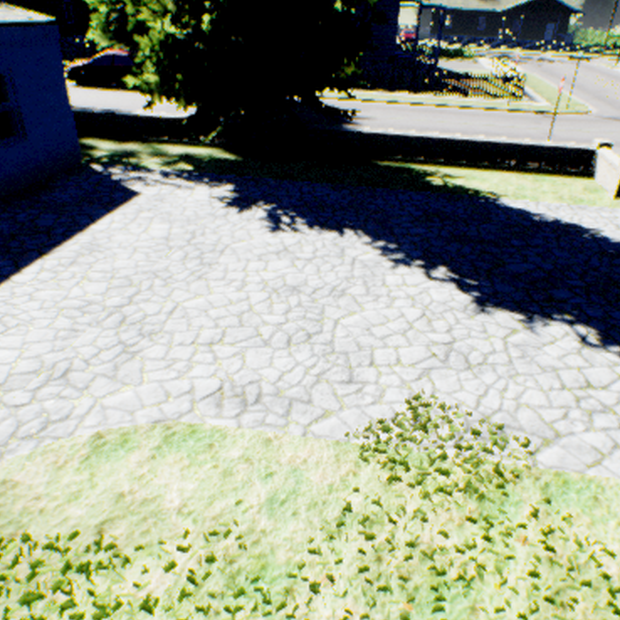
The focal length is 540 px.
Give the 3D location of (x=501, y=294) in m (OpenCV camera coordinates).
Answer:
(3.31, -0.24, 9.15)

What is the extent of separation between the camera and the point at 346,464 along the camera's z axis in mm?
5556

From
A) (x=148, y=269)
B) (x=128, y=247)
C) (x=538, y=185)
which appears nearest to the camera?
(x=148, y=269)

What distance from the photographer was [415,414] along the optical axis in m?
6.22

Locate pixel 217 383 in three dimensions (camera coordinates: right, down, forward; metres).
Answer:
(-1.15, 0.94, 6.76)

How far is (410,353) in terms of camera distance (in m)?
7.46

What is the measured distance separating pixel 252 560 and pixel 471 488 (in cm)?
224

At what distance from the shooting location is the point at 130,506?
16.5 feet

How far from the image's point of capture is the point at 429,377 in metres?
6.97

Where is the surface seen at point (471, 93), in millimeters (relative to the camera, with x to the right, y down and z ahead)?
(9005, -11934, 30285)

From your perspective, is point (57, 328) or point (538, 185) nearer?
point (57, 328)

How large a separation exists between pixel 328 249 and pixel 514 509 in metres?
6.67

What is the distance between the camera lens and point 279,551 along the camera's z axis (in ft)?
15.1

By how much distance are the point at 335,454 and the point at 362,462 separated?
305 mm

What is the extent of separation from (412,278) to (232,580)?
6482 mm

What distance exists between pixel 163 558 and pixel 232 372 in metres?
2.79

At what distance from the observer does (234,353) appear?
7.37 metres

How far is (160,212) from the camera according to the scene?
40.4 feet

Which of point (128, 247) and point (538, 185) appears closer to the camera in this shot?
point (128, 247)

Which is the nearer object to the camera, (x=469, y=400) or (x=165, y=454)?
(x=165, y=454)

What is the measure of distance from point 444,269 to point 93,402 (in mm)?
6495

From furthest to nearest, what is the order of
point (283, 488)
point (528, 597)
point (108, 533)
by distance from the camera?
point (283, 488) > point (108, 533) > point (528, 597)

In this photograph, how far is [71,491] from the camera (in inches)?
204
